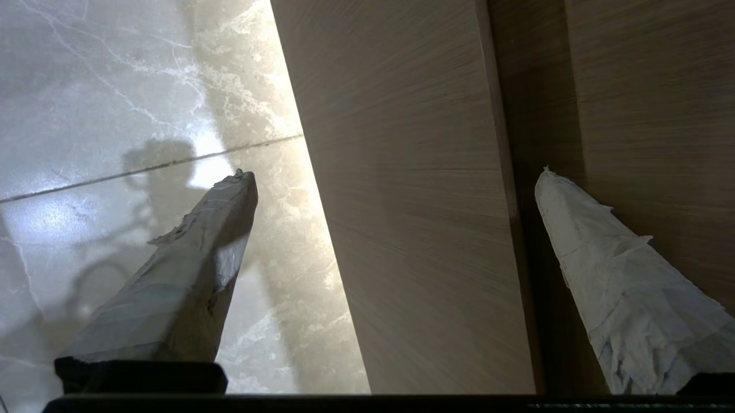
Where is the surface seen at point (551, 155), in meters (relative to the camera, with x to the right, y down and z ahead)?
(0.064, -0.018, 0.132)

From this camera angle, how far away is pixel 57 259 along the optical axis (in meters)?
0.442

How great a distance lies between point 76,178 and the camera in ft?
1.455

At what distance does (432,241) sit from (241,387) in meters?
0.491

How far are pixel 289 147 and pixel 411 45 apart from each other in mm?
407

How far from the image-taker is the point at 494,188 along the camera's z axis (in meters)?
0.139

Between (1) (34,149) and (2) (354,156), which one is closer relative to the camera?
(2) (354,156)

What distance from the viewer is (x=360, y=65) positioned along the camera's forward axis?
0.207 metres

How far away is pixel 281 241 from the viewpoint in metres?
0.548

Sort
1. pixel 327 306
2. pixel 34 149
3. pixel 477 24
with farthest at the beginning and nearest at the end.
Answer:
1. pixel 327 306
2. pixel 34 149
3. pixel 477 24

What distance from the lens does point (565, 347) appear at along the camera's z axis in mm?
146

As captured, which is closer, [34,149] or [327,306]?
[34,149]

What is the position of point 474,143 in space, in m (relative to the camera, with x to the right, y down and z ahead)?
(0.040, -0.024, 0.142)

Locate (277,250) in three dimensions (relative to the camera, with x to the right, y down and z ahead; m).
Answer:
(-0.136, 0.065, 0.546)

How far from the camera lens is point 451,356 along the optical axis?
0.198m

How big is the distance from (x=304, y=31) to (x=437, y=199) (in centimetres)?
18.0

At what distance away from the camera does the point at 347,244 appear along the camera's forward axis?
317mm

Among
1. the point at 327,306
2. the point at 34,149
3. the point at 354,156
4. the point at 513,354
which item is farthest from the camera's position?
the point at 327,306

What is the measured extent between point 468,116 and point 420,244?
7.7 centimetres

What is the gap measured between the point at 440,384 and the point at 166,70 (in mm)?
481

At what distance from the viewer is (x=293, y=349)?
568 mm

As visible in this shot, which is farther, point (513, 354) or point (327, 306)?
point (327, 306)

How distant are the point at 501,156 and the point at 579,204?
0.039 meters
